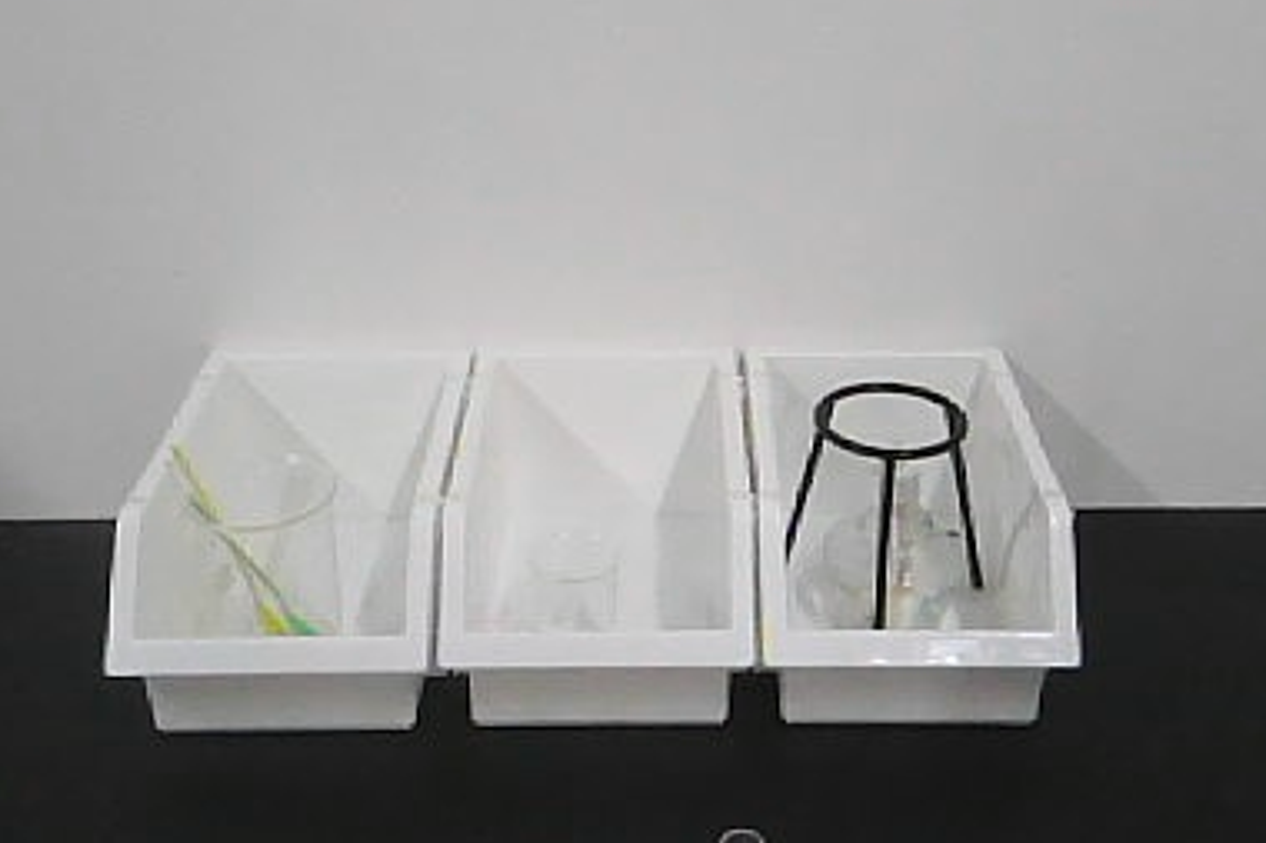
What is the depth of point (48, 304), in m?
0.97
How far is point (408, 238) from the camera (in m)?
0.95
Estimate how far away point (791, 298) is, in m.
0.97
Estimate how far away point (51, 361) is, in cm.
98.1
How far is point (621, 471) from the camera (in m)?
1.00
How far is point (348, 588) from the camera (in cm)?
93.5
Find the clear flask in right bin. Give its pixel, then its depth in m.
(897, 561), 0.898 m
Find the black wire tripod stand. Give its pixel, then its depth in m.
(891, 418), 0.981 m
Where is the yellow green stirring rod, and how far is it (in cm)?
(274, 601), 90.3 cm
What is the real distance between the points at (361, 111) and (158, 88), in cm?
11.3
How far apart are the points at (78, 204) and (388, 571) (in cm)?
27.6
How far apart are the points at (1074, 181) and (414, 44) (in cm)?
37.9
